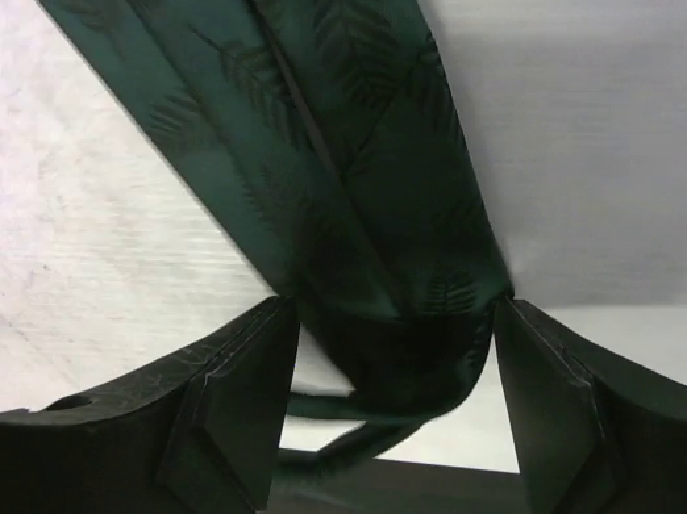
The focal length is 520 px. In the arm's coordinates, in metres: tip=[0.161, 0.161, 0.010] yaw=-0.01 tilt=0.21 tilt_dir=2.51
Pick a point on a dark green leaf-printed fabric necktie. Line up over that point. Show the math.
Dark green leaf-printed fabric necktie: at (265, 47)
Spot straight below the gripper: (385, 301)
Gap right in the image ≈ -0.026 m
Gap up in the image ≈ 0.072 m
Image right, in the arm's axes = (cos(yaw), sin(yaw)) = (cos(-0.01), sin(-0.01)) = (1.000, -0.010)
Image up, in the arm's axes = (-sin(yaw), cos(yaw)) = (0.010, 1.000)
Move = gap right * image right + gap up * image up = -0.026 * (1.000, -0.010) + 0.072 * (0.010, 1.000) = (-0.025, 0.072) m
Target = tip + move = (0.161, 0.161) + (-0.025, 0.072) = (0.136, 0.233) m
Length of the move = sqrt((-0.025)^2 + 0.072^2) = 0.076 m
Lined up before the move (within 0.02 m)? 0.076 >= 0.02, so no
